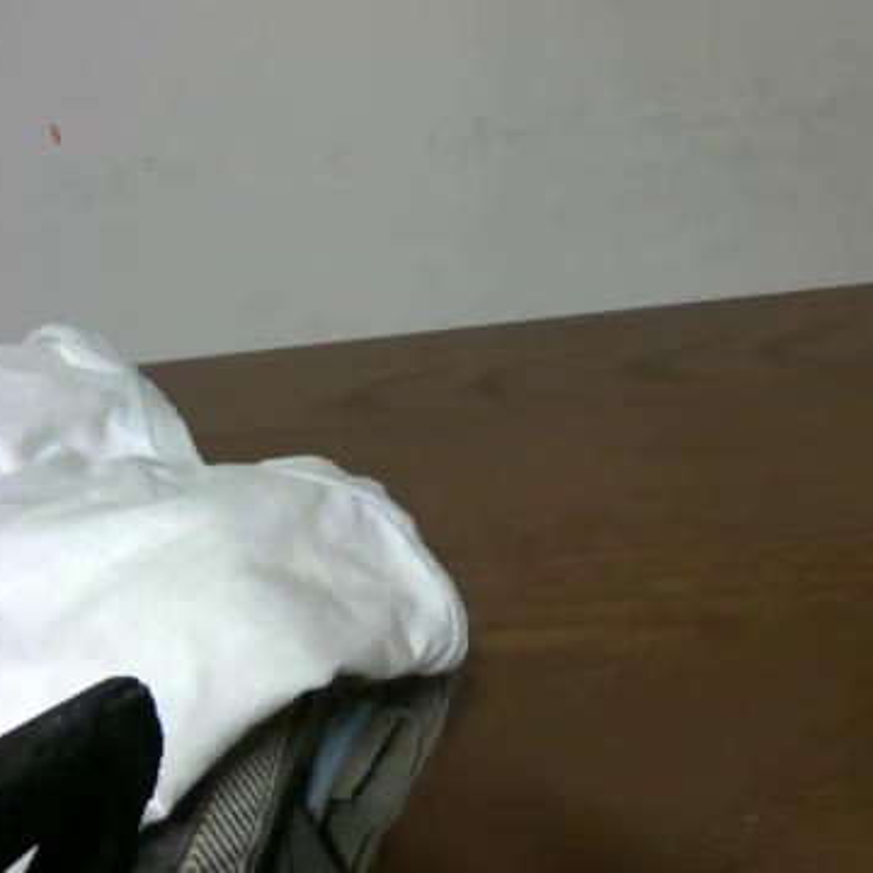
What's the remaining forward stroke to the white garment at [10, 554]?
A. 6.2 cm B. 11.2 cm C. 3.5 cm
B
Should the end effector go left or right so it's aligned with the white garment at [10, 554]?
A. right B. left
B
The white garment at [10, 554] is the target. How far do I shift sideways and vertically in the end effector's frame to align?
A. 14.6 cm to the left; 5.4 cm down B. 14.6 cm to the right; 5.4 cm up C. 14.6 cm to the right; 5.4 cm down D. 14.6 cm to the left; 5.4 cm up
A
